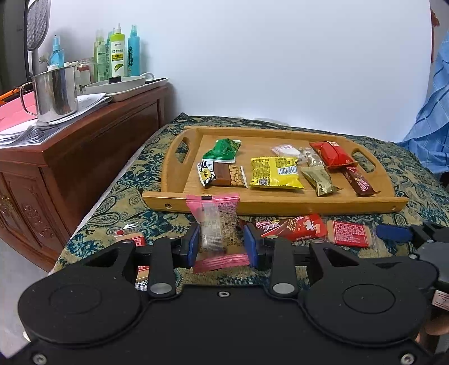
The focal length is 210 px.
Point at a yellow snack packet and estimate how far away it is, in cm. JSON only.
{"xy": [270, 171], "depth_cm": 28.7}
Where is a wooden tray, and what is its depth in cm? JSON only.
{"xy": [180, 180], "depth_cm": 28.0}
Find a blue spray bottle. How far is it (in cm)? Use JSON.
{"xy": [133, 41], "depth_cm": 51.2}
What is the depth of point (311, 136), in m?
0.437
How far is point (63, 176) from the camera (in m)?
0.236
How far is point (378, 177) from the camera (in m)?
0.281
